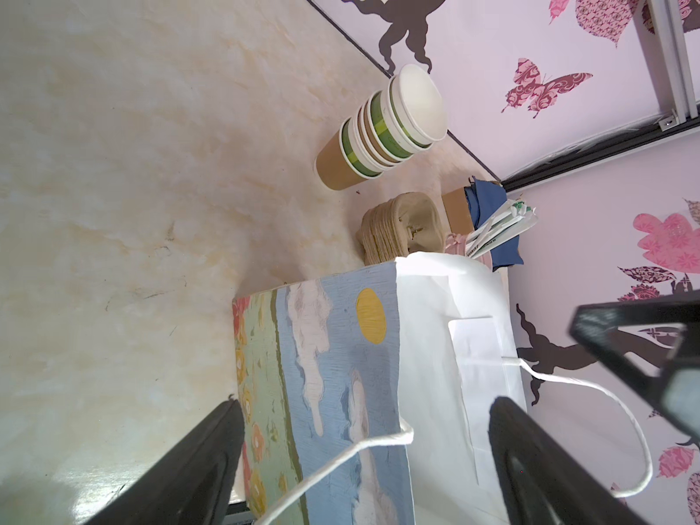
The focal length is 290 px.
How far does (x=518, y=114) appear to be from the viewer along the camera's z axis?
74.1cm

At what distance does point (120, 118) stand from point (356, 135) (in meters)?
0.26

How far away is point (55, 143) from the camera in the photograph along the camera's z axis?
0.933 ft

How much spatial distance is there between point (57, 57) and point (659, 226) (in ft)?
3.54

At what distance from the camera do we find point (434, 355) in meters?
0.27

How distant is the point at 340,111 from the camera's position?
0.52m

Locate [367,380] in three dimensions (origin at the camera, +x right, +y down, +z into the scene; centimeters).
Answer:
(1.1, 6.5, 17.5)

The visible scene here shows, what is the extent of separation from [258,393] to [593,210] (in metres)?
0.92

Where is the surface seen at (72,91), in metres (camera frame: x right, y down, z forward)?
(-0.273, -0.159, 0.297)

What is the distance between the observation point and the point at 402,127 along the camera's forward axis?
1.057ft

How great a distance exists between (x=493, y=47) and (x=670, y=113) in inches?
18.64

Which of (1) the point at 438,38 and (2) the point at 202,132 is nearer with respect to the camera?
(2) the point at 202,132

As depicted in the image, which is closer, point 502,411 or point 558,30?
point 502,411

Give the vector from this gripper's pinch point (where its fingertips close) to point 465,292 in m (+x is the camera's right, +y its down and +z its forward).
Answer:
(0.093, -0.024, 0.145)

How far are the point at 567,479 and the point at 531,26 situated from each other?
2.476 feet

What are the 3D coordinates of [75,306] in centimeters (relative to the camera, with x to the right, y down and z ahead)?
(-24.6, 3.6, 27.7)

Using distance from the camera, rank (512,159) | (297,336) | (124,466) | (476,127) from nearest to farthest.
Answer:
(297,336), (124,466), (476,127), (512,159)

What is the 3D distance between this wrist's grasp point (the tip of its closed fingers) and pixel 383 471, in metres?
0.10

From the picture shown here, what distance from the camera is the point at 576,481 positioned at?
0.201 ft

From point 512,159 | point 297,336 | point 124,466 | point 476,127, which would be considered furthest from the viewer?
point 512,159

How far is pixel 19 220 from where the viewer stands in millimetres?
264

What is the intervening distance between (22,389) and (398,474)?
304 millimetres

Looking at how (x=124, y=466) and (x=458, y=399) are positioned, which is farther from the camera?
(x=124, y=466)

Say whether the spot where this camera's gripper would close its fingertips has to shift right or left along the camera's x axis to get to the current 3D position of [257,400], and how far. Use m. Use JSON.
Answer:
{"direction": "left", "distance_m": 0.094}

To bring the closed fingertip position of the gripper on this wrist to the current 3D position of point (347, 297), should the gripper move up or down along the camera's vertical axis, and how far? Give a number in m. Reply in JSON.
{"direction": "up", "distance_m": 0.027}

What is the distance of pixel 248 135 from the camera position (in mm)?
405

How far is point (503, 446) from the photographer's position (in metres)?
0.09
